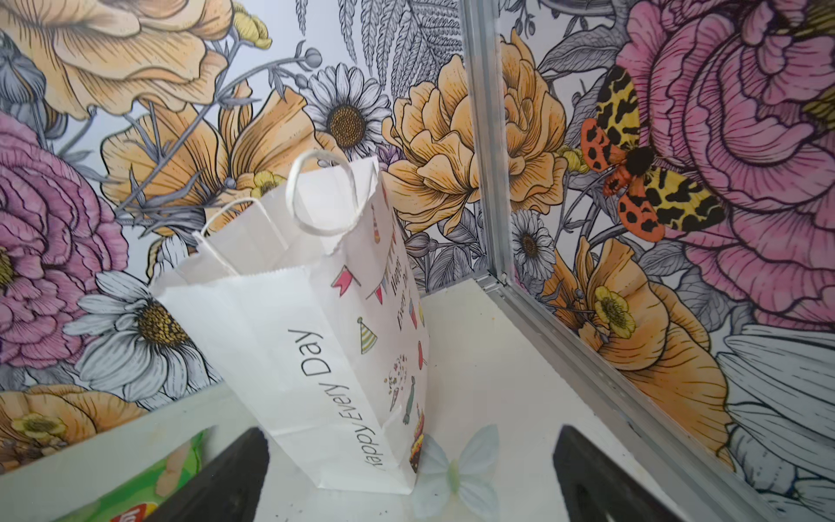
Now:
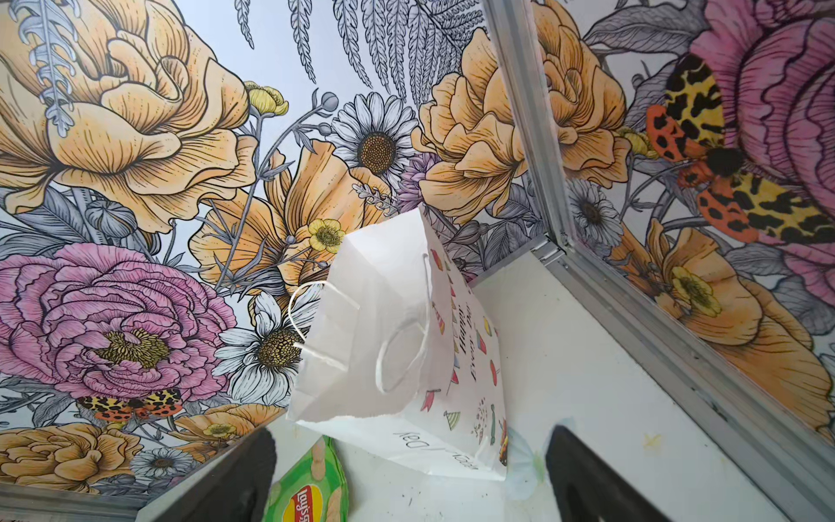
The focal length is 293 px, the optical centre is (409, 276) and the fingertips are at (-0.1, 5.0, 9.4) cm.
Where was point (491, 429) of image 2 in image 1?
[407, 402]
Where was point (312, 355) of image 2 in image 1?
[213, 255]
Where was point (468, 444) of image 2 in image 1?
[378, 394]
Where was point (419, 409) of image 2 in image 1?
[330, 281]
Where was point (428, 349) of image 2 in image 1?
[355, 230]
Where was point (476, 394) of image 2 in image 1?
[398, 344]
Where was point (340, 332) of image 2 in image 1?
[254, 253]
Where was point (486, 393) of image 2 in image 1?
[409, 357]
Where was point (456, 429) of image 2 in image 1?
[368, 357]
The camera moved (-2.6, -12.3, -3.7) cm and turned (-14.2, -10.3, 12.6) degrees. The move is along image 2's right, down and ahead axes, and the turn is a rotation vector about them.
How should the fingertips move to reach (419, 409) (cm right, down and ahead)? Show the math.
Same point in image 1: (330, 281)
Lens distortion: small
Corrected for the turn = (330, 281) rotated by (14.2, 10.3, -12.6) degrees = (378, 220)
Shift in y = 220 - 409 = -189 px
Pixels from centre = 220 - 276 = -56 px
Depth = (focal length * move down - pixels from centre * move ahead) / shift = (293 * (-12.3) - (-56) * (-3.7)) / (-189) = (-3603.9 - 207.2) / (-189) = -3811.1 / (-189) = 20.2 cm
Right of the camera ~ 0.7 cm
Down from the camera ~ 8.6 cm
Offset = (right, down, depth) - fingertips = (0.7, 8.6, 20.2) - (-0.1, 5.0, 9.4) = (0.8, 3.6, 10.8) cm
If I closed now, would that point be between the fingertips? no
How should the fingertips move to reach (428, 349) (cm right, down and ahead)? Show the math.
Same point in image 1: (355, 230)
Lens distortion: small
Corrected for the turn = (355, 230) rotated by (14.2, 10.3, -12.6) degrees = (389, 161)
Shift in y = 161 - 349 = -188 px
Pixels from centre = 161 - 276 = -115 px
Depth = (focal length * move down - pixels from centre * move ahead) / shift = (293 * (-12.3) - (-115) * (-3.7)) / (-188) = (-3603.9 - 425.5) / (-188) = -4029.4 / (-188) = 21.4 cm
Right of the camera ~ 1.4 cm
Down from the camera ~ 5.0 cm
Offset = (right, down, depth) - fingertips = (1.4, 5.0, 21.4) - (-0.1, 5.0, 9.4) = (1.5, 0.0, 12.0) cm
If I closed now, would that point be between the fingertips? no
